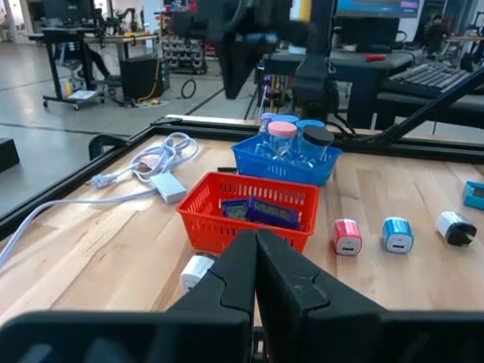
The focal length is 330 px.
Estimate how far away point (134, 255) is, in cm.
38.5
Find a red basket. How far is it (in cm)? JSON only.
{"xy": [213, 230], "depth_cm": 36.6}
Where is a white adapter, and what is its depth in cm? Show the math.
Location: (201, 261)
Edge pixels: (181, 288), (207, 254)
Size in pixels = sqrt((207 - 181)**2 + (288 - 254)**2) = 43 px
Physical size ~ 4.2 cm
Distance from the camera = focal length * physical size / size in pixels = 330 * 4.2 / 43 = 32.2 cm
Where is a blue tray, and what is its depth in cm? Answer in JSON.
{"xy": [255, 165], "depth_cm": 53.1}
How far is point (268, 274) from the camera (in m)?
0.08
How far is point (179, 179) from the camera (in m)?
0.56
